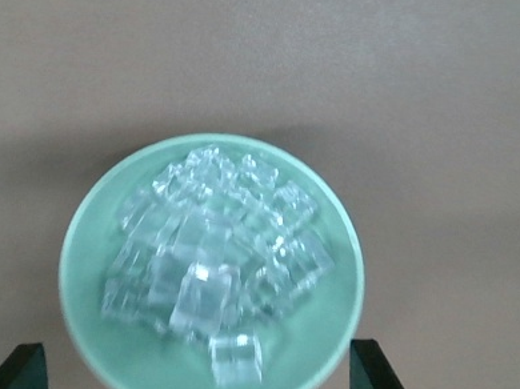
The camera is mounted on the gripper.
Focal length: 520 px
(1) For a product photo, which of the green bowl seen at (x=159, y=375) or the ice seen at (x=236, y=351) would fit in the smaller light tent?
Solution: the ice
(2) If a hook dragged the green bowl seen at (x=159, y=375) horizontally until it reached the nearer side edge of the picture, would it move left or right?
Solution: left
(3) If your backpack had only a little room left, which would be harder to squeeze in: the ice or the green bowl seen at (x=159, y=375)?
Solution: the green bowl
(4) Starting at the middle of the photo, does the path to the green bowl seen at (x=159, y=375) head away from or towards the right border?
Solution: away from
